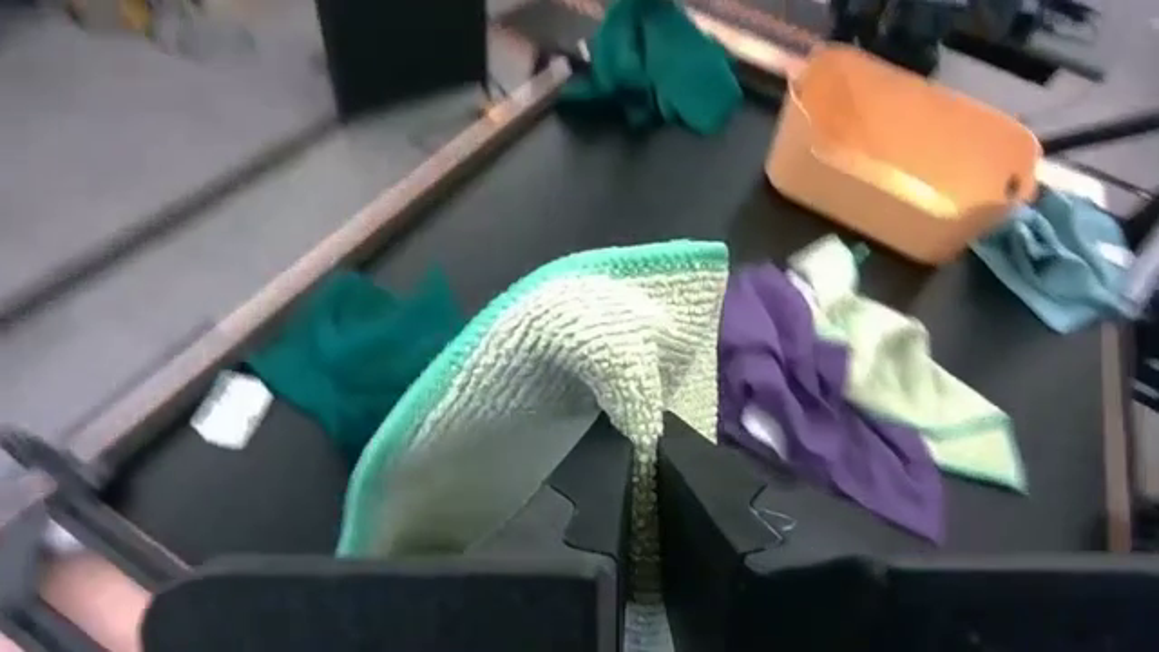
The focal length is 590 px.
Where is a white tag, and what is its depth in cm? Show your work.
Location: (227, 417)
Opposite edges: (211, 443), (252, 377)
Apparent span = sqrt((252 - 211)^2 + (443 - 377)^2) = 78 px
True span: about 5.8 cm
Depth = focal length * true span / apparent span = 590 * 5.8 / 78 = 43.9 cm
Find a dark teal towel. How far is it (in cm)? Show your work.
Location: (661, 75)
Opposite edges: (592, 42), (739, 93)
Apparent span = sqrt((739 - 592)^2 + (93 - 42)^2) = 156 px
True span: about 21.2 cm
Depth = focal length * true span / apparent span = 590 * 21.2 / 156 = 80.2 cm
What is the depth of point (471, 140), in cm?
67.3
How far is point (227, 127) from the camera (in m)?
1.859
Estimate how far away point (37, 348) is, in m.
1.349
